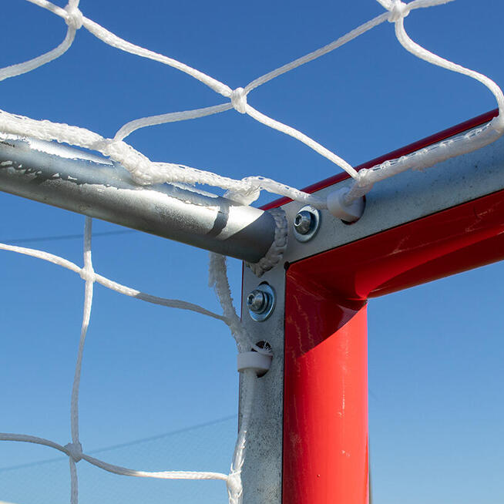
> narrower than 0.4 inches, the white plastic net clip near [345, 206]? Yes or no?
no
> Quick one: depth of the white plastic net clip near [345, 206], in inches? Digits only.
25.9
